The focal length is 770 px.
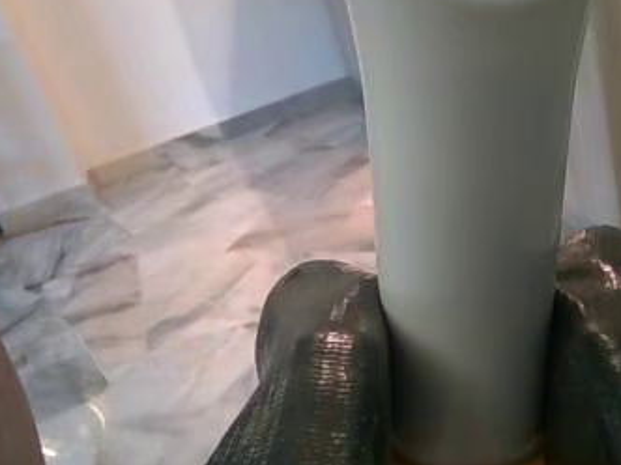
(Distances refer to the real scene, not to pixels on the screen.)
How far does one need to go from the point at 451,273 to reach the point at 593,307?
1.7 centimetres

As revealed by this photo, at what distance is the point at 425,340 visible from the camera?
0.079 m

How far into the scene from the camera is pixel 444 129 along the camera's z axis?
0.072 m

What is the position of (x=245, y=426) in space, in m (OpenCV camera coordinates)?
(-0.007, 0.020, 0.080)

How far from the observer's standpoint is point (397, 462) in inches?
3.57

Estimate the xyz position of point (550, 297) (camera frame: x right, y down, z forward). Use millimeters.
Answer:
(26, 7, 80)

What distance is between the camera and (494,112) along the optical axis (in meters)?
0.072

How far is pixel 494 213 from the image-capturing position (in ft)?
0.260

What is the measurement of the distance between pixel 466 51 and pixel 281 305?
0.159ft

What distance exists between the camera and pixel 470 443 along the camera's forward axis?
84 mm

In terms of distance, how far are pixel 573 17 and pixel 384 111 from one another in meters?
0.020

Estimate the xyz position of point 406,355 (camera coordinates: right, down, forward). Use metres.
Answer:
(0.010, 0.013, 0.081)

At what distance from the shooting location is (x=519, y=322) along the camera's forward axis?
0.077 metres

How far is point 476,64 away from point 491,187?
0.016m

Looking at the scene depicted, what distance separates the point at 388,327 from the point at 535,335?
0.052 ft

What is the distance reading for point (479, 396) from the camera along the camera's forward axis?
81 mm

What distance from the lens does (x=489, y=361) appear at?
0.078m
